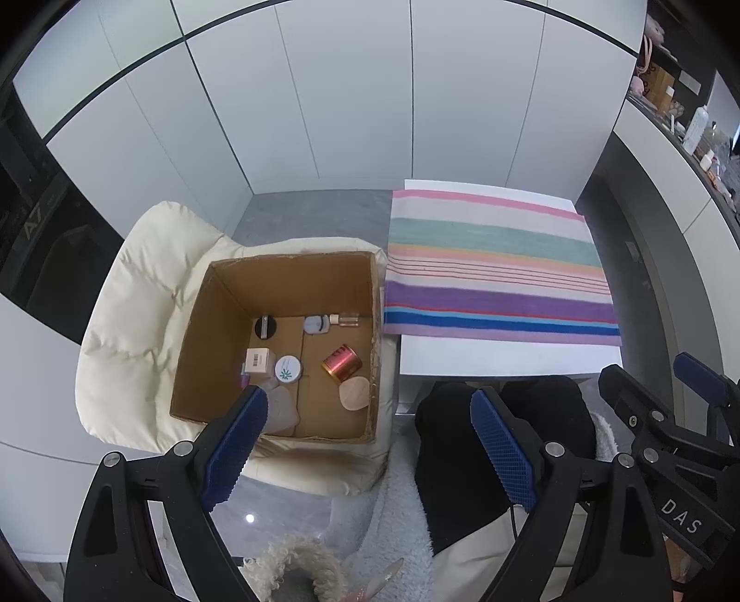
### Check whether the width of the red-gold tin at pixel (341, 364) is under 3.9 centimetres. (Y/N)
N

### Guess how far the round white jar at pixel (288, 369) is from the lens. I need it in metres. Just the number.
0.545

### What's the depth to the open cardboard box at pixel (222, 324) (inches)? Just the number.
19.2

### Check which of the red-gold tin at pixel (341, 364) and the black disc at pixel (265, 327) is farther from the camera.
black disc

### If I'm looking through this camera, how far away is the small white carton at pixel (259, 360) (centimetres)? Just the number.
53.4

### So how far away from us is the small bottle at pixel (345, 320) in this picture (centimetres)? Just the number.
60.5

